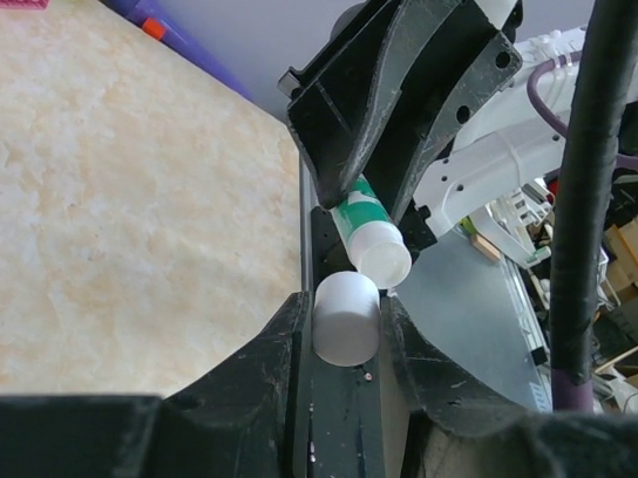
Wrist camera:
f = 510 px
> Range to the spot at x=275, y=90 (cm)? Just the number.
79.3
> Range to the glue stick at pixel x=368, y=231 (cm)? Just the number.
16.7
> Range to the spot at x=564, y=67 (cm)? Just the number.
38.9
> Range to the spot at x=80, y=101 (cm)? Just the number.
50.7
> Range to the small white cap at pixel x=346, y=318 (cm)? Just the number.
13.3
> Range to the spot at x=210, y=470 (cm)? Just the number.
5.0
